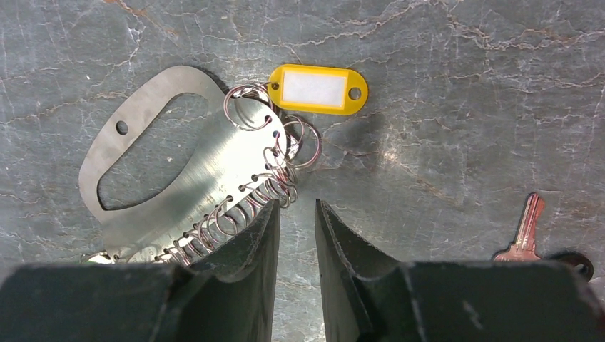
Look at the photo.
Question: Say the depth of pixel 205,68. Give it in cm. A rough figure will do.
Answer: I'd estimate 16 cm.

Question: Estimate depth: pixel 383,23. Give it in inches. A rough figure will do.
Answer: It's about 5 in away.

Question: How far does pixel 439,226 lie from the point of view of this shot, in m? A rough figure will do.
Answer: Roughly 0.16 m from the viewpoint.

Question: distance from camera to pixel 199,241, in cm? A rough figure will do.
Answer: About 19 cm from the camera.

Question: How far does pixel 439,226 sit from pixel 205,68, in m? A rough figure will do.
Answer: Close to 0.15 m.

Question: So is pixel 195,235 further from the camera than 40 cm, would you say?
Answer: No.

